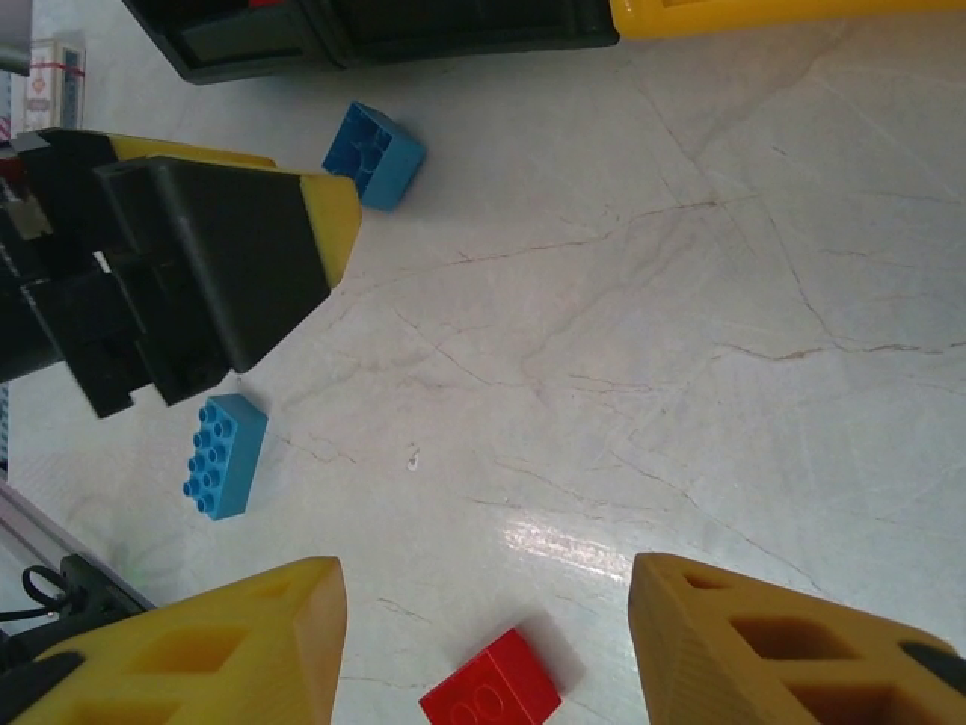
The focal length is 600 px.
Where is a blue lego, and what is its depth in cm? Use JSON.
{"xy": [373, 151], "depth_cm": 25.4}
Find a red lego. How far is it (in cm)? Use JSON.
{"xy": [501, 687], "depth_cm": 21.8}
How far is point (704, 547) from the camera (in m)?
0.193
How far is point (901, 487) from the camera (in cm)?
16.2
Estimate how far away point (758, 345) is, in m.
0.181
